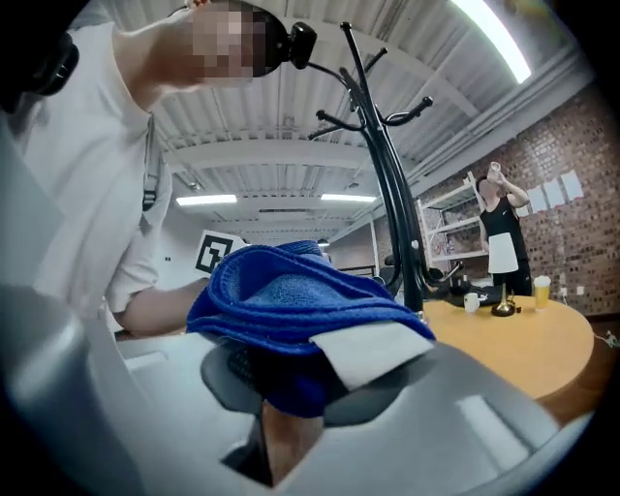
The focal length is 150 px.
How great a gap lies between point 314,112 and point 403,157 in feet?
5.82

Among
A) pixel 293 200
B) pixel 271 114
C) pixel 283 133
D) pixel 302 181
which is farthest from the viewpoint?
pixel 293 200

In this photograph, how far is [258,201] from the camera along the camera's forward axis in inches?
124.65

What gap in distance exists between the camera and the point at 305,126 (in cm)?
152.3

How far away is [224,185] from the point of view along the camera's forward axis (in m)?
2.42

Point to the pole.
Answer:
(393, 224)

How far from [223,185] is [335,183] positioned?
7.267ft

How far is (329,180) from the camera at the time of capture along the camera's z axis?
2721mm

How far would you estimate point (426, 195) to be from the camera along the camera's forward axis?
7.390 ft

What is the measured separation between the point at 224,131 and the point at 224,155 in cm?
35.9

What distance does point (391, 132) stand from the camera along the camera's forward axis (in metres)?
1.60

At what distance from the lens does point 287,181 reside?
263.1cm

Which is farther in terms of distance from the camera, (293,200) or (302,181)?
(293,200)

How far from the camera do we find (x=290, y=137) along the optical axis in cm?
166.4

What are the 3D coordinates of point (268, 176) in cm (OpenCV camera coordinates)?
(-74.0, -123.5, 241.5)

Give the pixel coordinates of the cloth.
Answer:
(291, 299)

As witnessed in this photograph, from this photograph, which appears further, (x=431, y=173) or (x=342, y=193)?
(x=342, y=193)

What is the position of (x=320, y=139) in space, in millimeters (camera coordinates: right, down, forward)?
(136, -1466, 1761)

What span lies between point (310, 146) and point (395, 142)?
1.33m
